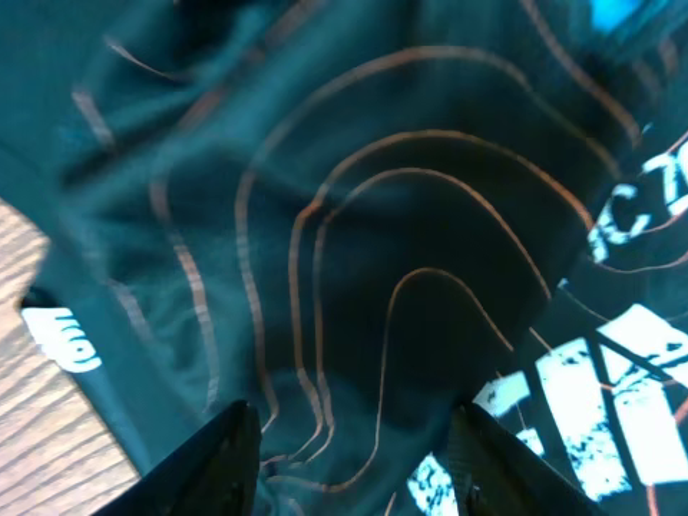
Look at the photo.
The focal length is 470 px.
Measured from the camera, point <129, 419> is 0.191 meters away.
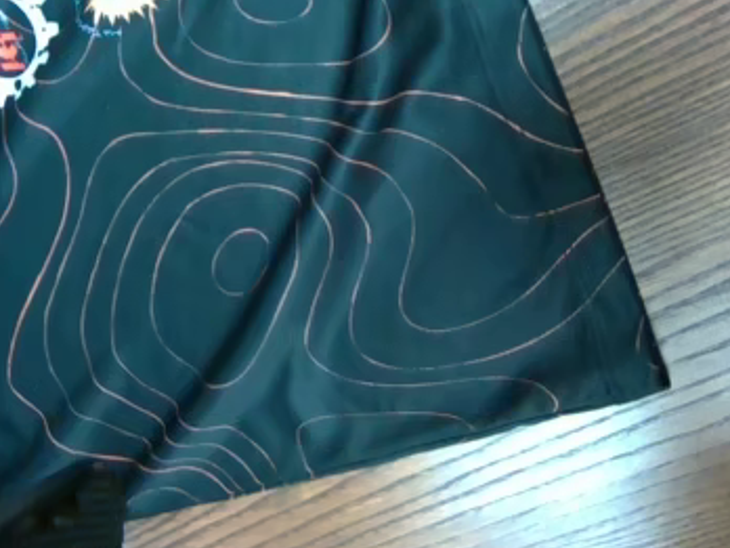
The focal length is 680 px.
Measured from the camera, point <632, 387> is 0.237 meters away.
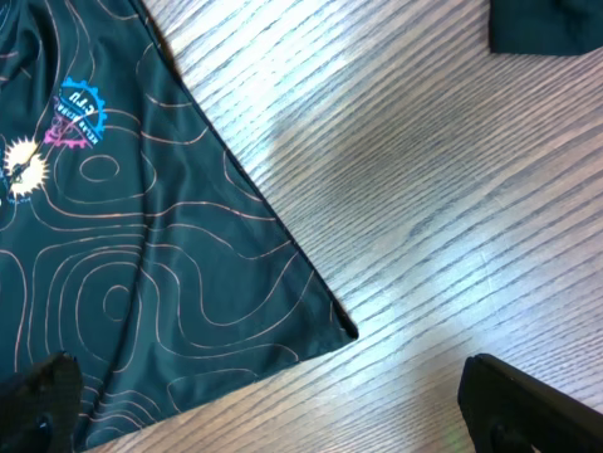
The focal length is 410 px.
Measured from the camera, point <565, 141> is 0.217 meters away.
